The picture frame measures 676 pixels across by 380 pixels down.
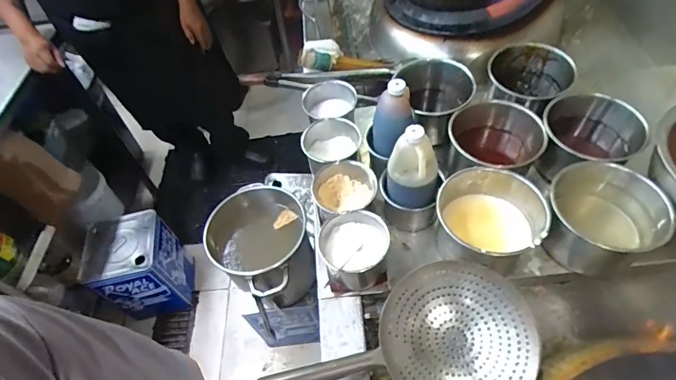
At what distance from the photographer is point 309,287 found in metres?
1.150

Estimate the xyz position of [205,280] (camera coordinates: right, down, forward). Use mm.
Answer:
(-572, 391, 1710)

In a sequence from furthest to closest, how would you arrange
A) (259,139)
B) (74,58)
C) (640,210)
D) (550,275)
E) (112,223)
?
(259,139) > (74,58) > (112,223) > (550,275) > (640,210)

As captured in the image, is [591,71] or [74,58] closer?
[591,71]

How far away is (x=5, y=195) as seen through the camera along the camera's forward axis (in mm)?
1139

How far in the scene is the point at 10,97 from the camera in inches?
46.37

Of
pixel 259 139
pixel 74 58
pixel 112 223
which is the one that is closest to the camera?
pixel 112 223

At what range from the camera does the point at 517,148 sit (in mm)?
833

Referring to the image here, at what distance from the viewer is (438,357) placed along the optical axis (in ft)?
2.282

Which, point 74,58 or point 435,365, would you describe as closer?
point 435,365

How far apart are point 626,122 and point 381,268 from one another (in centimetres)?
53.8

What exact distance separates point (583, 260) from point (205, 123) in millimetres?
1867

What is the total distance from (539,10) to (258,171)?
1.447 m

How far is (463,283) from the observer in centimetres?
71.3

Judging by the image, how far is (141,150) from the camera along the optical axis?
2.220m

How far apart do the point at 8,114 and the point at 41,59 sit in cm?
19.1

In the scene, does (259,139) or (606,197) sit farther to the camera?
(259,139)

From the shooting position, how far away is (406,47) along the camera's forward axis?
3.717ft

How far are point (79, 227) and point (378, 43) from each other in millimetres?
1130

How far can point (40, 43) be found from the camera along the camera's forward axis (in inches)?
46.12

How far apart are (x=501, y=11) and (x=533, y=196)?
0.582 metres

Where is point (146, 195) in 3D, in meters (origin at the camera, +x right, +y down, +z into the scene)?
(-0.983, 0.029, 2.042)

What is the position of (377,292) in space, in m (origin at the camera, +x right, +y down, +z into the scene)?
(0.073, 0.190, 0.737)
